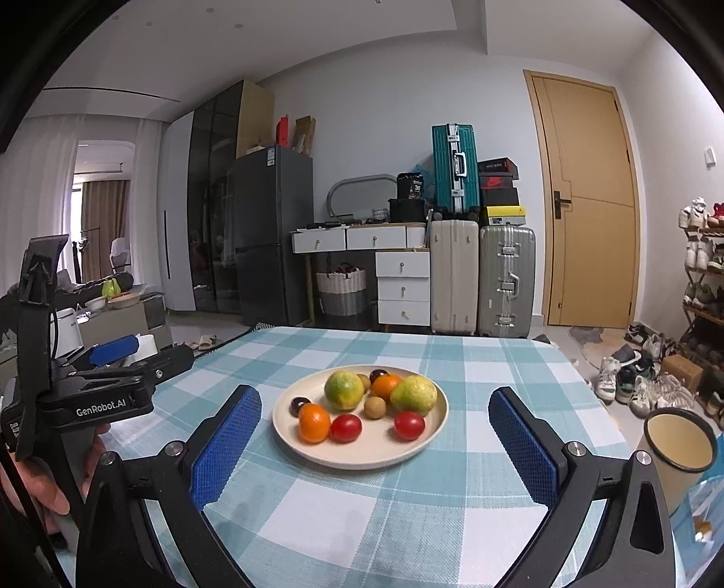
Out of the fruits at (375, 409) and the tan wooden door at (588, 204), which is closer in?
the fruits

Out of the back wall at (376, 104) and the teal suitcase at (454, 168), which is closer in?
the teal suitcase

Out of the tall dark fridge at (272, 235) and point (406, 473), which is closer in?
point (406, 473)

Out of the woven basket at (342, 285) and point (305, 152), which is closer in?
the woven basket at (342, 285)

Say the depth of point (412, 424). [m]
approximately 0.290 meters

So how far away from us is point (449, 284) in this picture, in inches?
approximately 70.5 inches

